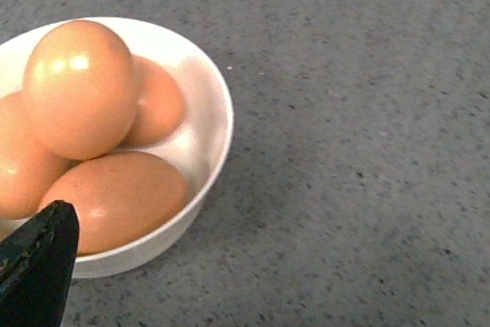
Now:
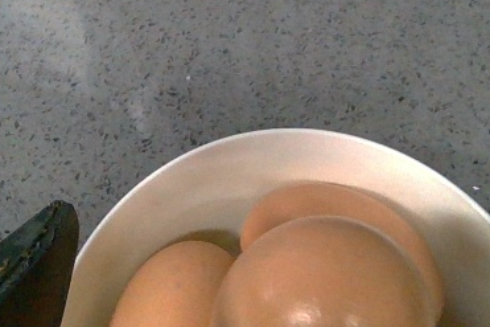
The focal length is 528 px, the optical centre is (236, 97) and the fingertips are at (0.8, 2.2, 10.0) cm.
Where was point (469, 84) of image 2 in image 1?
[231, 10]
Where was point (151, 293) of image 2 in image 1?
out of view
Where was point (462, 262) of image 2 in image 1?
[194, 82]
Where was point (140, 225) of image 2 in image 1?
out of view
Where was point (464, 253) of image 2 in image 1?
[196, 78]
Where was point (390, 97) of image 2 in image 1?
[178, 22]
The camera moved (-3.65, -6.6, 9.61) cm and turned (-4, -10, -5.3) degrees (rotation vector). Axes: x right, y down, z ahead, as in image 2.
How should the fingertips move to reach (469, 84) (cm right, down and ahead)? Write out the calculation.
Match in image 1: (231, 10)
Lens distortion: small
Corrected for the turn = (231, 10) rotated by (4, 10, 5.3) degrees = (335, -26)
Parallax in x = 335 - 469 = -134 px
Pixels from centre = 335 - 236 = 99 px
Depth = (focal length × move right - pixels from centre × move ahead) / parallax = (528 × (-3.65) - 99 × 9.61) / (-134) = (-1927.2 - 951.39) / (-134) = -2878.59 / (-134) = 21.5 cm
Right of the camera = (x - centre x) × depth / focal length = (469 - 236) × 21.5 / 528 = 9.5 cm
Down from the camera = (y - centre y) × depth / focal length = (84 - 97) × 21.5 / 528 = -0.5 cm
Offset = (right, down, depth) - fingertips = (9.5, -0.5, 21.5) - (0.8, 2.2, 10.0) = (8.7, -2.7, 11.5) cm
Between the fingers? no
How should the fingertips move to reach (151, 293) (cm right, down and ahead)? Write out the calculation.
Match in image 1: out of view, so can't triangulate
Estimated depth ≈ 12.8 cm
Right of the camera = (x - centre x) × depth / focal length = (151 - 236) × 12.8 / 528 = -2.1 cm
Down from the camera = (y - centre y) × depth / focal length = (293 - 97) × 12.8 / 528 = 4.8 cm
Offset = (right, down, depth) - fingertips = (-2.1, 4.8, 12.8) - (0.8, 2.2, 10.0) = (-2.9, 2.6, 2.8) cm
Between the fingers? no
